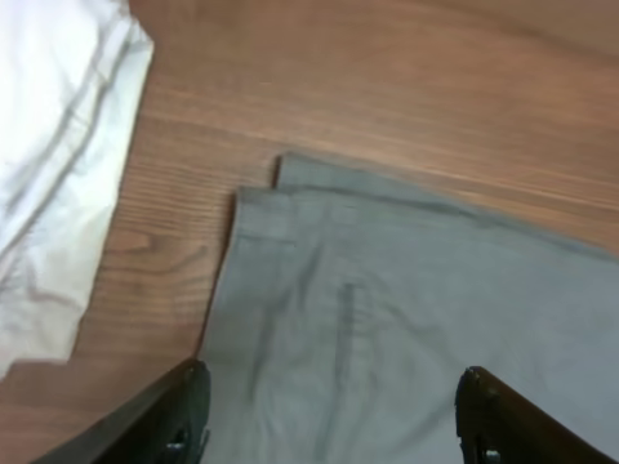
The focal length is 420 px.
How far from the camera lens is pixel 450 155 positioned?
35.4cm

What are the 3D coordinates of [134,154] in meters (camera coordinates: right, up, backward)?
(-0.123, 0.055, -0.305)

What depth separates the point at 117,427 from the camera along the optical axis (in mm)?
64

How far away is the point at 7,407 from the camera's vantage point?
10.79 inches

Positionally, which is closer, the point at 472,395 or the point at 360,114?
the point at 472,395

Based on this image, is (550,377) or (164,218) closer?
(164,218)

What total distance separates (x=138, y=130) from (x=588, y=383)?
1.415 ft

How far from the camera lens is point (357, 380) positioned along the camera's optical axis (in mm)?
318

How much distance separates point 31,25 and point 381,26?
25.0cm

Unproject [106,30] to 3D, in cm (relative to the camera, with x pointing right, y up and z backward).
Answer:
(-12.4, 12.3, -26.3)

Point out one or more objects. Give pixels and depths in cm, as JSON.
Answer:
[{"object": "shorts", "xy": [439, 324], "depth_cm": 33.6}]

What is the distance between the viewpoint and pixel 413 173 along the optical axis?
34.5 centimetres

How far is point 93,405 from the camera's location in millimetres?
283

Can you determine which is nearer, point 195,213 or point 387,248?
point 195,213

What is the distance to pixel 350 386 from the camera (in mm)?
317

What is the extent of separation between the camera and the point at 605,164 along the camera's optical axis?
386 mm

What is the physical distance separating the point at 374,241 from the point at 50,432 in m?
0.255

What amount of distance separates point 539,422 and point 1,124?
11.47 inches
